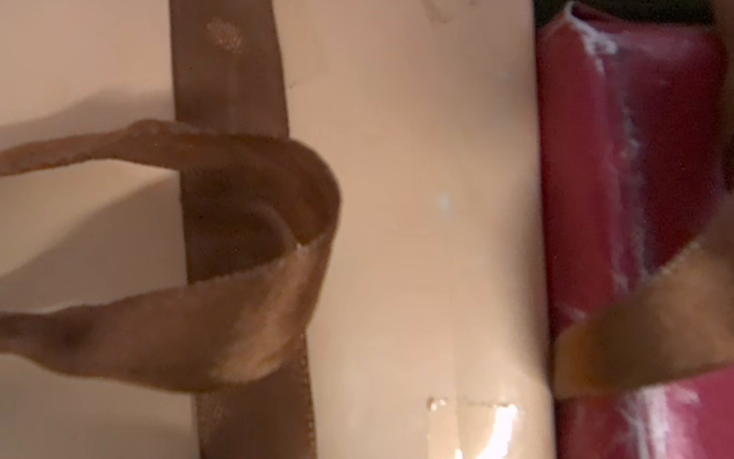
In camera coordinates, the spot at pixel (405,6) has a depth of 10.9 cm.
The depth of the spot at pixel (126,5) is 9.2 cm.
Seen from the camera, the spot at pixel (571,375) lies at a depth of 11.3 cm.
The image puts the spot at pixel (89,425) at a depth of 8.8 cm.
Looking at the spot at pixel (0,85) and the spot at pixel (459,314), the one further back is the spot at pixel (459,314).
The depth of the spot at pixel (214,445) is 9.4 cm.
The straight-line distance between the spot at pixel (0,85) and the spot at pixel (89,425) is 5.8 cm.
